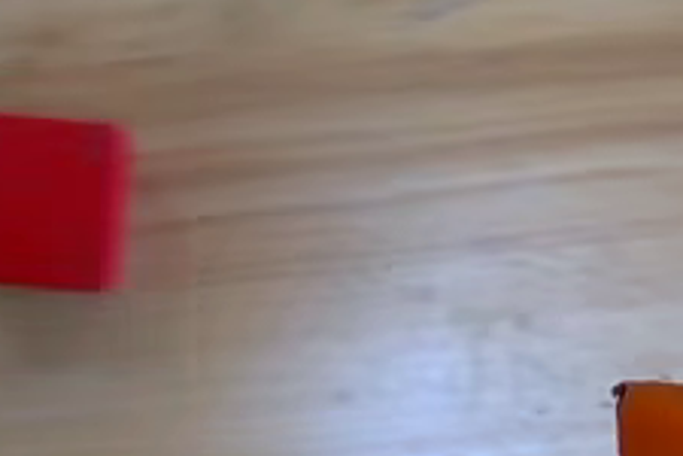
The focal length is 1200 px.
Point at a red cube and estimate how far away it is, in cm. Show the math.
Location: (37, 186)
Edge pixels: (29, 283), (42, 120)
Apparent span = sqrt((42 - 29)^2 + (283 - 120)^2) = 164 px
Real span: about 3.8 cm
Distance from the camera = focal length * real span / apparent span = 1200 * 3.8 / 164 = 27.8 cm
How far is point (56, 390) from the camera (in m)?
0.327
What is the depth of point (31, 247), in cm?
28.2
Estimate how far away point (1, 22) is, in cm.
31.5
